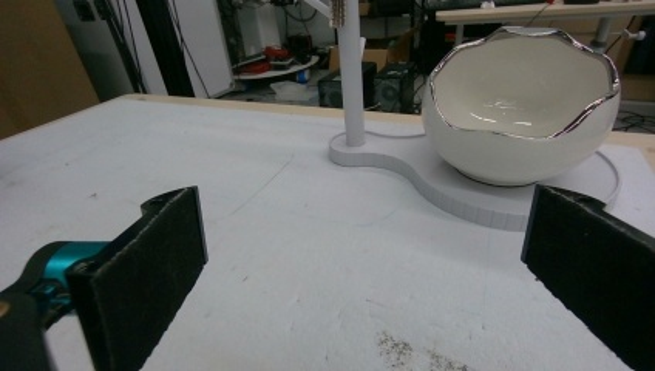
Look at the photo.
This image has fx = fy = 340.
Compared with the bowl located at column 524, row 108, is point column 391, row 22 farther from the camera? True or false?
True
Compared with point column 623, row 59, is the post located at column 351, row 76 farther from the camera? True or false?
False
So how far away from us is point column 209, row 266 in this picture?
The camera is 24.3 centimeters from point column 209, row 266.
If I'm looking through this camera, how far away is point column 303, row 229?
Somewhere near 26.9 centimeters.
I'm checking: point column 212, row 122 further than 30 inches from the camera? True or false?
False
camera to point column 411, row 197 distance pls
It's about 29.1 centimeters away.
